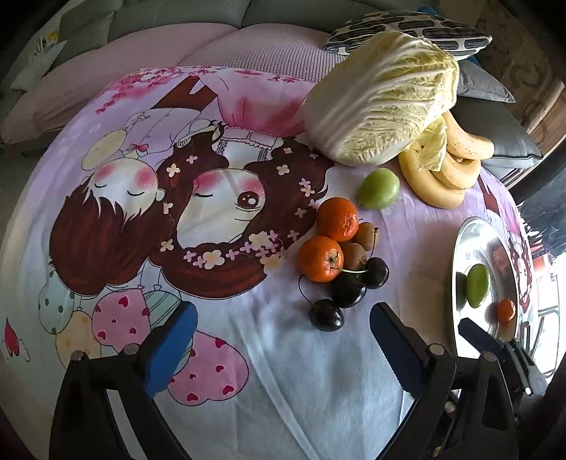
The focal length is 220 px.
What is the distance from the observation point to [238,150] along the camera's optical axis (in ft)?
0.685

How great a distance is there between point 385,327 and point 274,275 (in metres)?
0.101

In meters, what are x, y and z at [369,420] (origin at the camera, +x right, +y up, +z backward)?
(0.079, -0.161, -0.136)

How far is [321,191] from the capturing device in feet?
0.695

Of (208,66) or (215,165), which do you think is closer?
(215,165)

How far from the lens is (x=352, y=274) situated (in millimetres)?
171

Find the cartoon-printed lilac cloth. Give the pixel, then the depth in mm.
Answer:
(219, 389), 133 mm

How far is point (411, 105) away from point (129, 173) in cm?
26.5

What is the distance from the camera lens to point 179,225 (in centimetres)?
17.6

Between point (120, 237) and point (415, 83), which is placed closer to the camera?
point (415, 83)

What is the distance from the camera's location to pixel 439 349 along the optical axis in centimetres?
6.3

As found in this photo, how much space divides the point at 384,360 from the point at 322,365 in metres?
0.061

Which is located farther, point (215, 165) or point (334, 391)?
point (215, 165)

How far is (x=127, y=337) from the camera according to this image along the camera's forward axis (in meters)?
0.132

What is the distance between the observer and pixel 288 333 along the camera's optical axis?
0.525ft

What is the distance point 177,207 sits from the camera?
0.180 metres

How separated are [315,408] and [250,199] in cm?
19.2

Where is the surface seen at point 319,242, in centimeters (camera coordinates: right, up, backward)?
(2.9, 0.1, -16.6)
